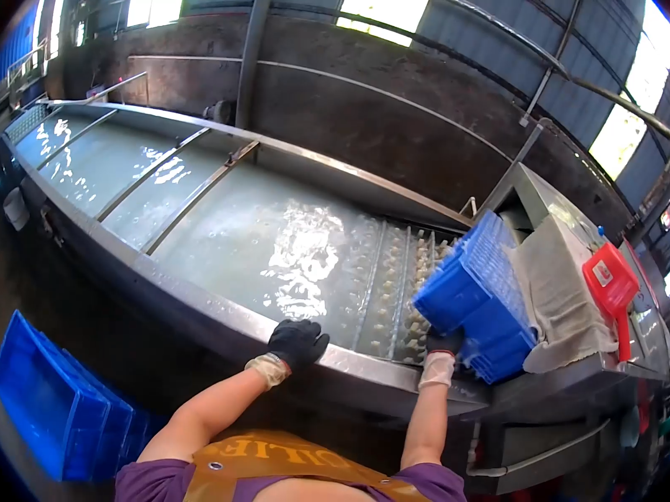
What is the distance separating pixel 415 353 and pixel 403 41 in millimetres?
2802

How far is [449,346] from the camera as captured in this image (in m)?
0.495

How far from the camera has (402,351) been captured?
0.671 m

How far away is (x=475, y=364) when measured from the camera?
0.548 metres

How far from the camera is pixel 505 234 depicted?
27.55 inches

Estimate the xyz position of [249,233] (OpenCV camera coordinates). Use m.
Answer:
(-0.283, -0.059, 0.823)

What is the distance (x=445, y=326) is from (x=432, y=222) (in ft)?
1.772

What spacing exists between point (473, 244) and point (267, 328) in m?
0.512

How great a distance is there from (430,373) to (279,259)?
0.544m

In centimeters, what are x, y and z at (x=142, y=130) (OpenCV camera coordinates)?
(-105.3, -65.1, 99.5)

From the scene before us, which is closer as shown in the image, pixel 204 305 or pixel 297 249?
pixel 204 305

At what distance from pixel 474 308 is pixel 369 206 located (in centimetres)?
61.5

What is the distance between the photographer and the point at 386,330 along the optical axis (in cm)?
70.7

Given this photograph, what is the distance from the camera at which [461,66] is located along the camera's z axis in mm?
1867

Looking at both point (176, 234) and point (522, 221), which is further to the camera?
point (522, 221)

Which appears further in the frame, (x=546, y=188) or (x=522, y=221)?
(x=522, y=221)

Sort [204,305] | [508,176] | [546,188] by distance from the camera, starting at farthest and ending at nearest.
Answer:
[508,176], [546,188], [204,305]

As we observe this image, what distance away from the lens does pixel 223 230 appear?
0.802 meters

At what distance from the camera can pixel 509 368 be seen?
1.675 ft

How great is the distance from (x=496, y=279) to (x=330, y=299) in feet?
1.486

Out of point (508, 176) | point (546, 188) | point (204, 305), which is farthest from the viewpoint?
point (508, 176)

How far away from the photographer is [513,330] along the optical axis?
0.467m

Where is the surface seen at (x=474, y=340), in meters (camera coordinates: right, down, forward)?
(0.339, 0.221, 0.534)
